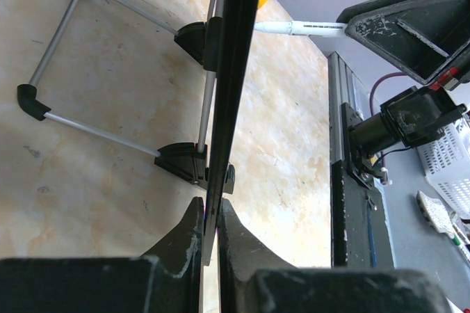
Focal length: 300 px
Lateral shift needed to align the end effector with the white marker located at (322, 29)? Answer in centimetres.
Roughly 8.2 cm right.
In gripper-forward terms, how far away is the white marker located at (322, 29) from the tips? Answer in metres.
0.139 m forward.
